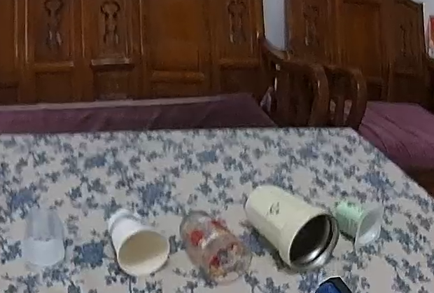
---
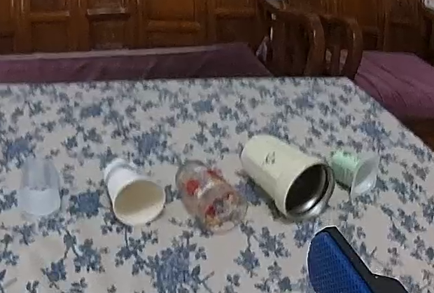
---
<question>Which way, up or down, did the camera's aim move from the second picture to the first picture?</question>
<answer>up</answer>
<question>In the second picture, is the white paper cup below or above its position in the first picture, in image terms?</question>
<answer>above</answer>
